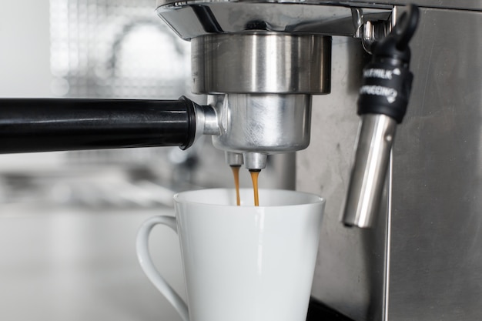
Planning a pinch grasp: is the chrome portafilter basket narrower than the 2 inches finger gap?
Answer:
No.
Of the steam wand and the chrome portafilter basket, which sits deeper in the scene? Reply in plain English.
Answer:
From the camera's viewpoint, the farther of the steam wand and the chrome portafilter basket is the chrome portafilter basket.
The steam wand — how long is it (inches)? Reply in plain English.
Answer:
Physically, the steam wand is about 4.2 inches in length.
